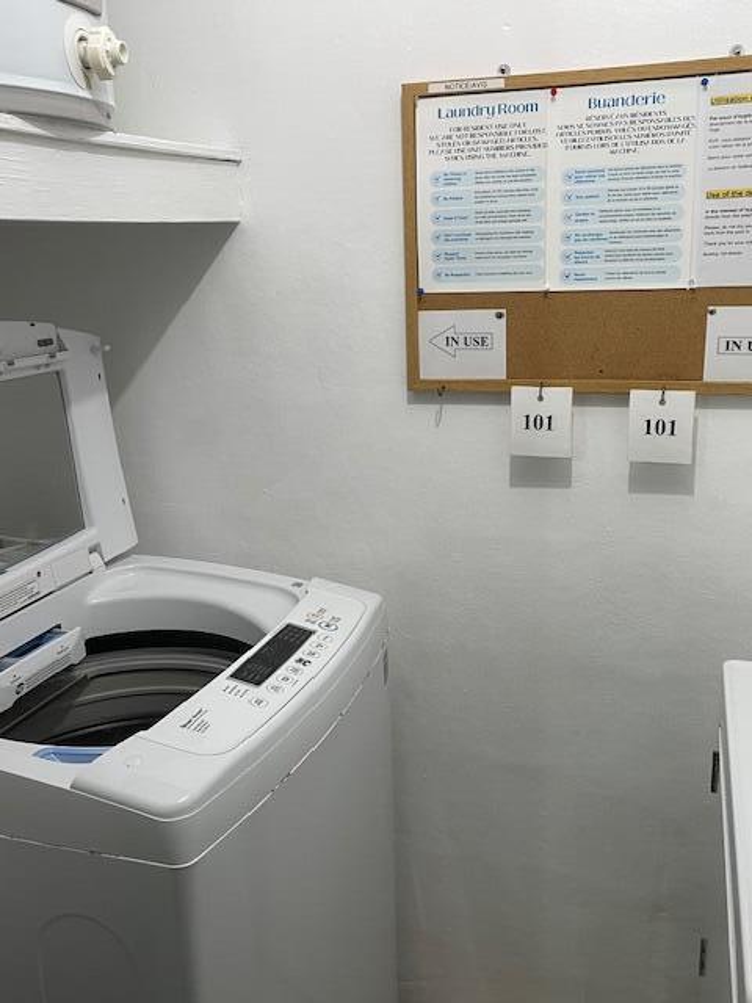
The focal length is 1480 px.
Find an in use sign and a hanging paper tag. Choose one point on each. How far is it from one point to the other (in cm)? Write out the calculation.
In use sign: pixel (462, 343), depth: about 215.8 cm
Hanging paper tag: pixel (541, 422), depth: about 214.3 cm
Offset in the image plane: about 16.1 cm
Depth offset = 215.8 - 214.3 = 1.5 cm
Total distance = sqrt(offset in the image plane^2 + depth offset^2) = sqrt(16.1^2 + 1.5^2) = 16.2 cm
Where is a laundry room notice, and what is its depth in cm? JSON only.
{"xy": [483, 191], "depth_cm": 209.5}
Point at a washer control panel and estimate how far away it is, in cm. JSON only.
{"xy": [262, 677], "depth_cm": 187.7}
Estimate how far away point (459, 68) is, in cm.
207.0
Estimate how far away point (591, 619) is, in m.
2.237
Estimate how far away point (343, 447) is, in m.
2.285
